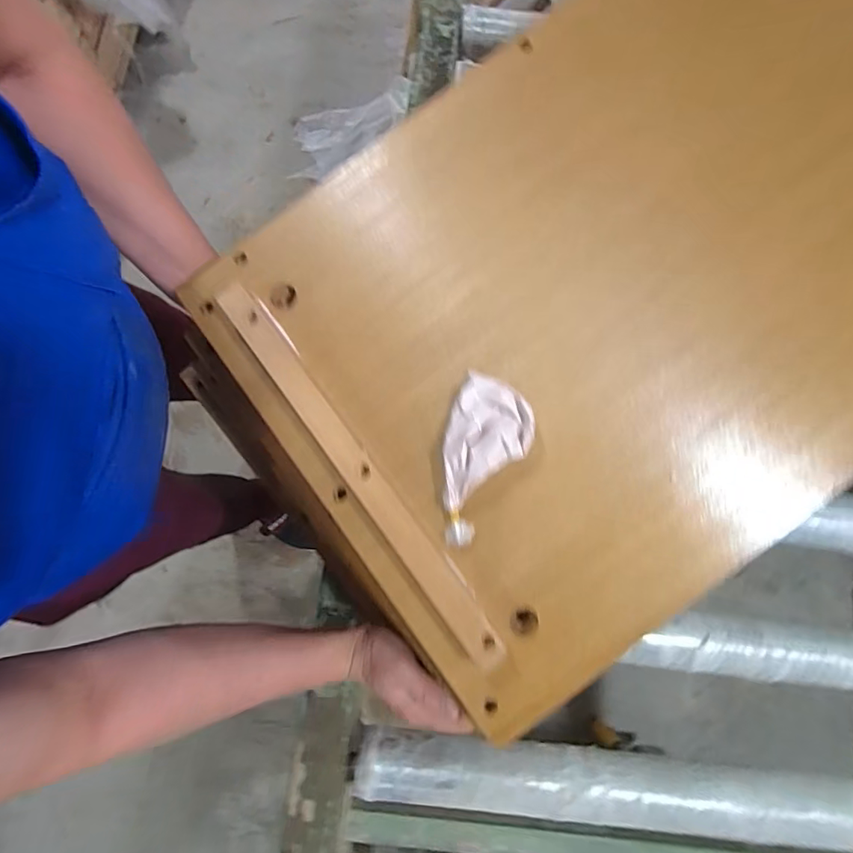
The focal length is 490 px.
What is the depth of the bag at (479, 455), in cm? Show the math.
Edge pixels: (506, 383), (451, 545)
Real span ~ 11.7 cm
Span in pixels = sqrt((506 - 451)**2 + (545 - 383)**2) = 171 px
Distance = focal length * real span / span in pixels = 490 * 11.7 / 171 = 33.5 cm
